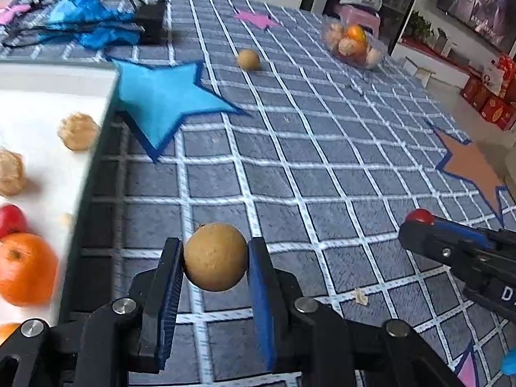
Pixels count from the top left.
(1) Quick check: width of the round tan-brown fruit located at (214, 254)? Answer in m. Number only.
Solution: 0.023
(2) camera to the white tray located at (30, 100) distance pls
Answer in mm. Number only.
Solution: 237
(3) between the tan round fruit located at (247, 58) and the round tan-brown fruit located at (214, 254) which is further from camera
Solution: tan round fruit
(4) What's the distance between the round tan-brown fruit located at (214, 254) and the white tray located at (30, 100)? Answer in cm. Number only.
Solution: 23.0
